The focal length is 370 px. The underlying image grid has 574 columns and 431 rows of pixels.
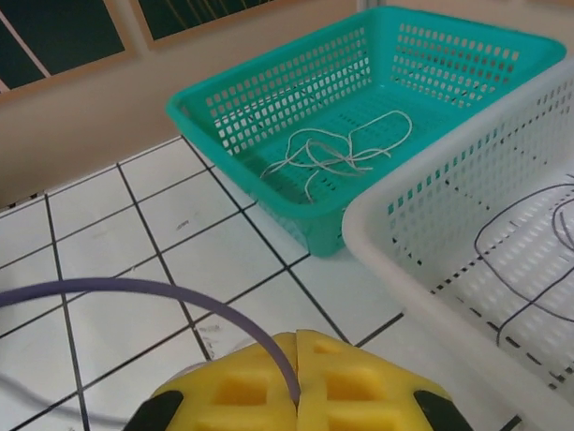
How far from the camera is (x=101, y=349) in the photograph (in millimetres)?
322

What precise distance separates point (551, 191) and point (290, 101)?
0.314 m

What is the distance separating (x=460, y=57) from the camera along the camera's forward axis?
447 mm

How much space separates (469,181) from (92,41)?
508 mm

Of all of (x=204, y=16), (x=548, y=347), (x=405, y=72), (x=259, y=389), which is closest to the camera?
(x=259, y=389)

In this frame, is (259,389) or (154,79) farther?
(154,79)

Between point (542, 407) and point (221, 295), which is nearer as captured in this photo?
point (542, 407)

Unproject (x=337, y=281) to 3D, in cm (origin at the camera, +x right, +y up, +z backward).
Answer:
(4.6, -6.0, -33.5)

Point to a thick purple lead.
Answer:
[130, 286]

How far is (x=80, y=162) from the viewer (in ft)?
1.881

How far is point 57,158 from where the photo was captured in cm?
55.4

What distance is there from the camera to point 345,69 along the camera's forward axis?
0.518 m

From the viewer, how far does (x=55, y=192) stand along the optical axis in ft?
1.640

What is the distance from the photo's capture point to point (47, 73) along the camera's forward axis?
49.6 centimetres

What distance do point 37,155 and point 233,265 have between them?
0.384m

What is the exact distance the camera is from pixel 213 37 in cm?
57.8

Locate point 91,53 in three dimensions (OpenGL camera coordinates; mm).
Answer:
(-271, 224, -510)

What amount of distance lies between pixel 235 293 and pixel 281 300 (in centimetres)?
4.4
